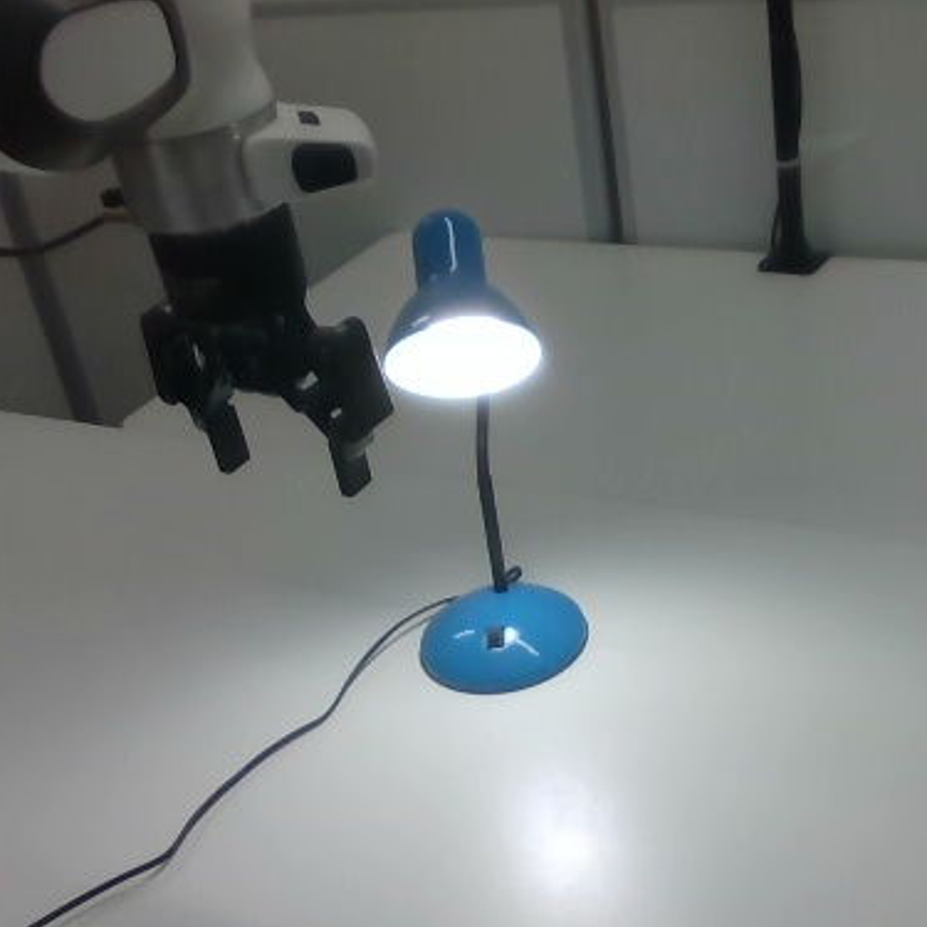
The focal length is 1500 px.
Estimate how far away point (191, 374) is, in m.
0.890
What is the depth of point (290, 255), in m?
0.795
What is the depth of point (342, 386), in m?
0.803
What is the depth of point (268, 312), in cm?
79.2
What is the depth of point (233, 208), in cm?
75.2
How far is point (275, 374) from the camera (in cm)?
81.6
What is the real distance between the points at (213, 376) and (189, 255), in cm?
9.1
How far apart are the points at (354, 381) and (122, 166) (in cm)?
15.7
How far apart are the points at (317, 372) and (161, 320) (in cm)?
9.6
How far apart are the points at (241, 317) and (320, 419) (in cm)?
7.2
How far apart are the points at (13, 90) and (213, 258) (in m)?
0.151
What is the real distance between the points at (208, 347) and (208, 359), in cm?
1.0
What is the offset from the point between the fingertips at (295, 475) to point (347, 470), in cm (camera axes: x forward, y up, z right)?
-3.8, 0.0, 3.6
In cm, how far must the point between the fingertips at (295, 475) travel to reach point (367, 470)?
5.6
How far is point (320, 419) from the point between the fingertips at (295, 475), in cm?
6.9
